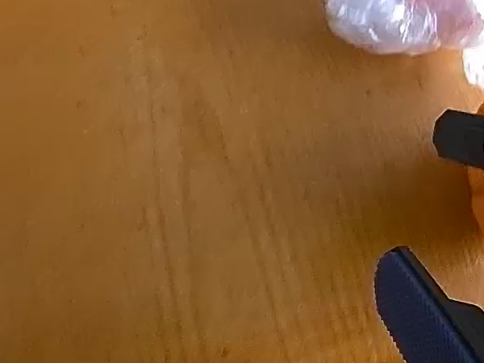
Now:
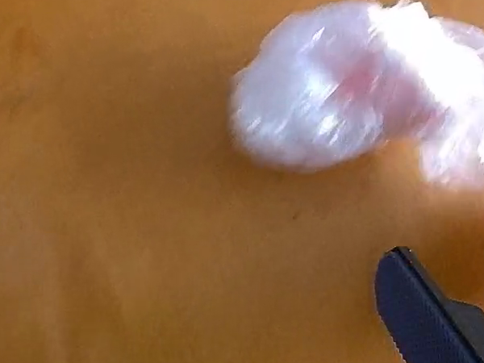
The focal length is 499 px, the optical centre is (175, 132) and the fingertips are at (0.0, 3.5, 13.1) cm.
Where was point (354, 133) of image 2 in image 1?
[416, 26]
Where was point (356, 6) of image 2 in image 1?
out of view
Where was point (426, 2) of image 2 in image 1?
out of view
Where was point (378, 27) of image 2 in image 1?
out of view
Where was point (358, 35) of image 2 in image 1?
out of view
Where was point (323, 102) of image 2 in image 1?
out of view
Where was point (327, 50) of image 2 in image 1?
out of view
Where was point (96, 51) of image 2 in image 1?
out of view
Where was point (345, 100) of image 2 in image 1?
[411, 0]
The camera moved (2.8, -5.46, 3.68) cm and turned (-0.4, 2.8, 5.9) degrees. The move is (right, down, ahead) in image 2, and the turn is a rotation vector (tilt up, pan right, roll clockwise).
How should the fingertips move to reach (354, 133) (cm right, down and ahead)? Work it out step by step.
Match in image 1: (416, 26)
Lens distortion: too large to triangulate
Depth ≈ 15.7 cm
Right of the camera ≈ 5.9 cm
Down from the camera ≈ 0.0 cm
Offset = (right, down, depth) - fingertips = (5.9, 0.0, 15.7) - (0.0, 3.5, 13.1) = (5.9, -3.5, 2.6) cm
Between the fingers? no
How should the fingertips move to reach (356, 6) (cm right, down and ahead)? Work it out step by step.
Match in image 1: out of view, so can't triangulate
Depth ≈ 15.4 cm
Right of the camera ≈ 6.0 cm
Down from the camera ≈ -4.2 cm
Offset = (right, down, depth) - fingertips = (6.0, -4.2, 15.4) - (0.0, 3.5, 13.1) = (6.0, -7.7, 2.3) cm
Between the fingers? no
